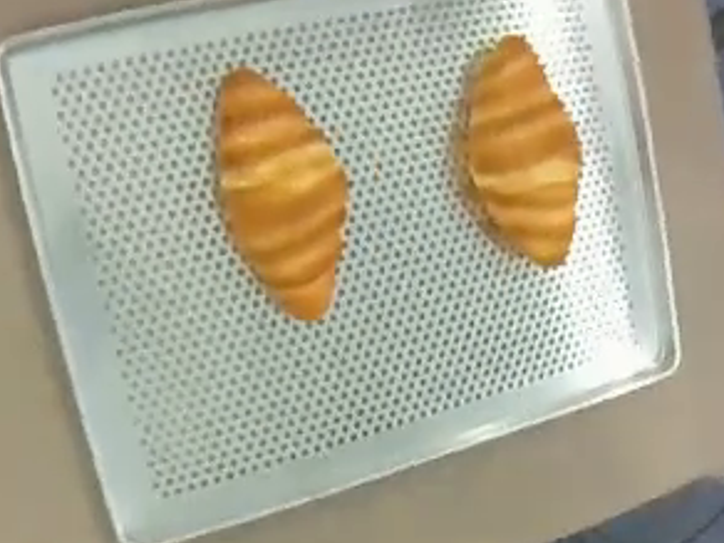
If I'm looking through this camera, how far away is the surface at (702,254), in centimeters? 64.0 cm
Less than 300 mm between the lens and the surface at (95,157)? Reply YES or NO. NO
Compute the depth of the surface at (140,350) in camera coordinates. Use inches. 20.1 in
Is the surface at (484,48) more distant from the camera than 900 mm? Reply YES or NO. NO
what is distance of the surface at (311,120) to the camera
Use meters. 0.533 m
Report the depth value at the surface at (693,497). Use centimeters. 178.8 cm
